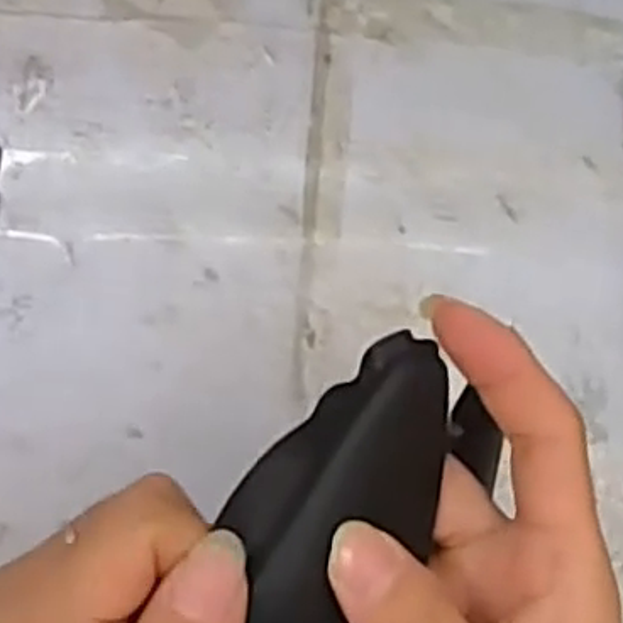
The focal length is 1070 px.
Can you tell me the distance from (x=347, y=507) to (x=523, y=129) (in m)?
0.26

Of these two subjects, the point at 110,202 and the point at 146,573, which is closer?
the point at 146,573

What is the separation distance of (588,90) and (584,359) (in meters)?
0.12

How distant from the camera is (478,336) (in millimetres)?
298

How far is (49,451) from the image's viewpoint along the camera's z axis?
0.44 meters

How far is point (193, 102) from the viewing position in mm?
469

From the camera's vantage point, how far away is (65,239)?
451mm

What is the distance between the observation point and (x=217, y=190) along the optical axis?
46.2 cm

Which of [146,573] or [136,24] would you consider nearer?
[146,573]

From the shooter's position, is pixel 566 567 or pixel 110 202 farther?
pixel 110 202

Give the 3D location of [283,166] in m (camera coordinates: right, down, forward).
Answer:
(-0.011, -0.060, 0.468)

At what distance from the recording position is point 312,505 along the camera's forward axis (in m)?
0.28

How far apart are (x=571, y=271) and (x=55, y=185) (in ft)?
0.72

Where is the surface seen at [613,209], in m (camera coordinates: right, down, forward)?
(0.133, -0.044, 0.476)

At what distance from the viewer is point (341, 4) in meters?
0.48

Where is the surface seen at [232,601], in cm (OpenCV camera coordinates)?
(-2.0, 7.4, 26.6)

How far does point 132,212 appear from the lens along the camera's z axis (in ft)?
1.50

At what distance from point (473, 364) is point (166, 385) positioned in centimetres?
18.4

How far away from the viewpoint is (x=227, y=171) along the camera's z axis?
46.4cm

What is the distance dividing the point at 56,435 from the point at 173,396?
0.05 m
